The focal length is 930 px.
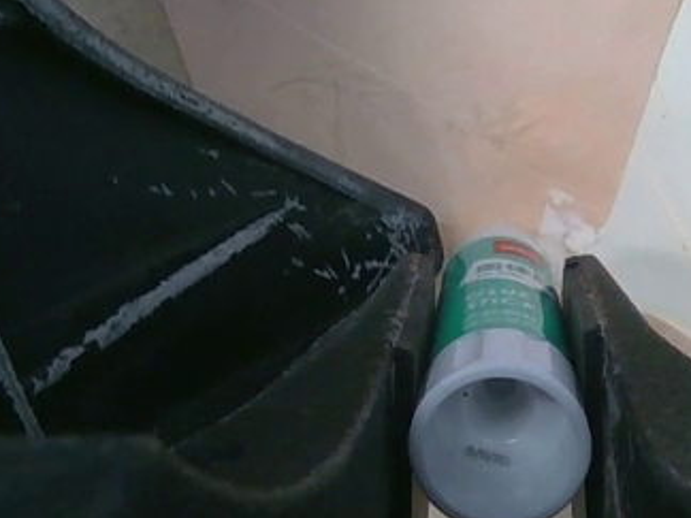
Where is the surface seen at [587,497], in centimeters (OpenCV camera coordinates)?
(3.0, 2.9, 11.2)

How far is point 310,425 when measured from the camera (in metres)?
0.084

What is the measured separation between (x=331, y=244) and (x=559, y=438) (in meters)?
0.057

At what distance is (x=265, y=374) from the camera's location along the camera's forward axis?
0.145m

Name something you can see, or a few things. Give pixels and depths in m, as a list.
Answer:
- green glue stick (500, 401): 0.108 m

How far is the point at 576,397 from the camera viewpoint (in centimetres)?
10.5

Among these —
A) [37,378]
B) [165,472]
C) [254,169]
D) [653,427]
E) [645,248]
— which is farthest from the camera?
[645,248]

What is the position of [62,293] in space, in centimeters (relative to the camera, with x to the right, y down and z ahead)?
(-3.5, 0.4, 12.5)

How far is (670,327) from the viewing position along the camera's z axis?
0.165 metres

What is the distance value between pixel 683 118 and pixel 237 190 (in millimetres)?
81

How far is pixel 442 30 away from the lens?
0.171m

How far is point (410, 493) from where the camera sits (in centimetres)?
10.9

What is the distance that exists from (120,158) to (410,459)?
5.5 cm

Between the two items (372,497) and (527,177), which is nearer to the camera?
(372,497)

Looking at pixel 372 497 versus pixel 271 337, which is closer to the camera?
pixel 372 497

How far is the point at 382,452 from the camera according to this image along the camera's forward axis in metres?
0.089

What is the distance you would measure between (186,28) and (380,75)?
39 mm

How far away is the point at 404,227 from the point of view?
160 mm
